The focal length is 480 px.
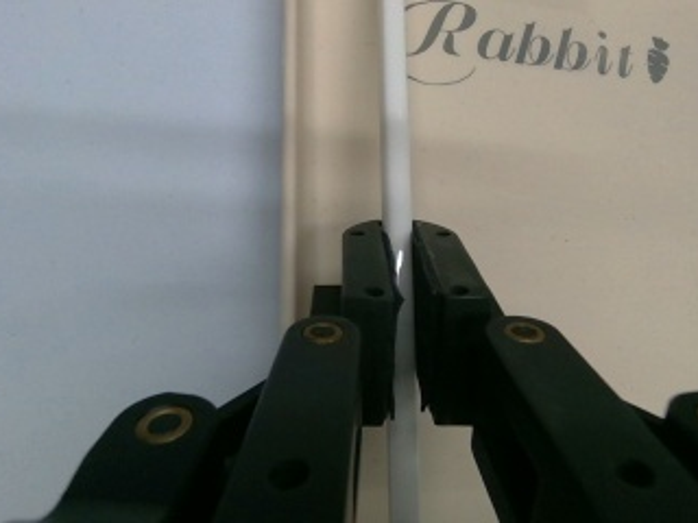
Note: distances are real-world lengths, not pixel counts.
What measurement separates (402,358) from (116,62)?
104 mm

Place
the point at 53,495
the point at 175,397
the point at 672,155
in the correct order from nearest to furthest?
the point at 175,397 < the point at 53,495 < the point at 672,155

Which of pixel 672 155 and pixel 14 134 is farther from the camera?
pixel 672 155

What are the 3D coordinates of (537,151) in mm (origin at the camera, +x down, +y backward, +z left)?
(-32, -136, -55)

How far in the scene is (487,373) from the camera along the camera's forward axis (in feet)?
0.24

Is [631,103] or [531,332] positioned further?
[631,103]

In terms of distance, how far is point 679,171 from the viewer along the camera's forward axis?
144 millimetres

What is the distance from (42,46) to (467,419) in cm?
13.3

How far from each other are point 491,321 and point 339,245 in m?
0.05

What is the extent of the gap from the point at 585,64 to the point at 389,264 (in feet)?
0.36

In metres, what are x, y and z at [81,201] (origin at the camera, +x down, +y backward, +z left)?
(-0.014, -0.112, 0.062)

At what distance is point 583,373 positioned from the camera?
64 millimetres

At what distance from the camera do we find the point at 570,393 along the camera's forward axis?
0.196ft

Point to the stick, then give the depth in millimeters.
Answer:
[395, 164], 110 millimeters

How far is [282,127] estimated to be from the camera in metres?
0.13

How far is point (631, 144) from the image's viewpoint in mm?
143

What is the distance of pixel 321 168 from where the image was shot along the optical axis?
0.12m

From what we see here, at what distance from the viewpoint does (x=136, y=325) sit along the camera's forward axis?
0.350ft
